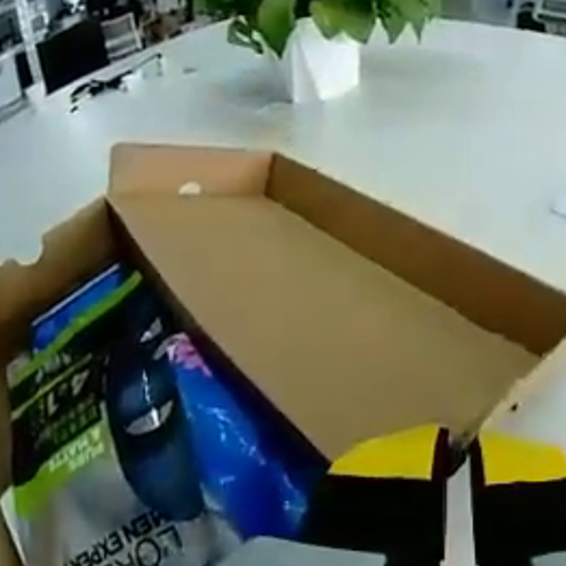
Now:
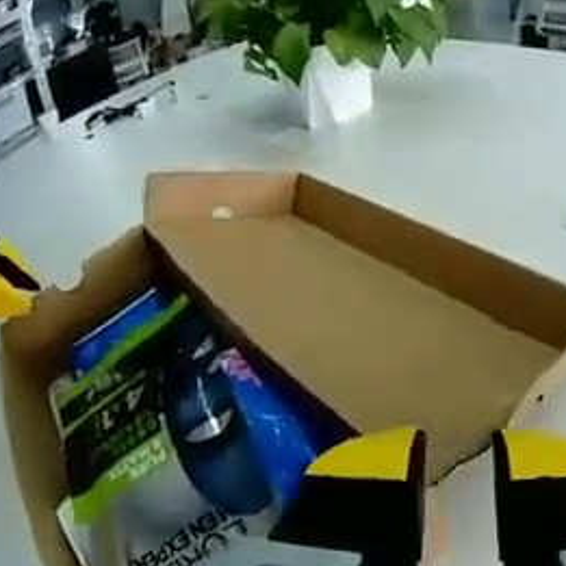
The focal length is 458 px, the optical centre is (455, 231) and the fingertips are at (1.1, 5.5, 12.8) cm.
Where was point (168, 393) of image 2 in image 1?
[111, 379]
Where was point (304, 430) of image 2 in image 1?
[253, 427]
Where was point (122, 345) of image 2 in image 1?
[76, 324]
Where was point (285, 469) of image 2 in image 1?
[225, 471]
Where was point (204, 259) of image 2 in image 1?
[163, 237]
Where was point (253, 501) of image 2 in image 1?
[188, 506]
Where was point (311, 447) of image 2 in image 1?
[259, 446]
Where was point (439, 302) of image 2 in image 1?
[412, 297]
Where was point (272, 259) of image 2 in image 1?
[237, 241]
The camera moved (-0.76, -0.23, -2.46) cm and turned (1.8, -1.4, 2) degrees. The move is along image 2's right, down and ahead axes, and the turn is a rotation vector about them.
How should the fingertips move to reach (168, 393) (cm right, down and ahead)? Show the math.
Match in image 1: (111, 379)
Lens distortion: too large to triangulate
Estimated depth ≈ 18.0 cm
Right of the camera ≈ -14.0 cm
Down from the camera ≈ 7.9 cm
From the fingertips = (right, down, depth) - fingertips = (-14.0, 7.9, 18.0) - (1.1, 5.5, 12.8) = (-15.1, 2.4, 5.2) cm
Would the fingertips close on that exact spot? no
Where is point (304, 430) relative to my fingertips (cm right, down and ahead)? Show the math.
Match in image 1: (253, 427)
Lens distortion: too large to triangulate
Estimated depth ≈ 17.7 cm
Right of the camera ≈ -6.5 cm
Down from the camera ≈ 8.6 cm
From the fingertips = (right, down, depth) - fingertips = (-6.5, 8.6, 17.7) - (1.1, 5.5, 12.8) = (-7.6, 3.1, 4.9) cm
Would the fingertips close on that exact spot? no
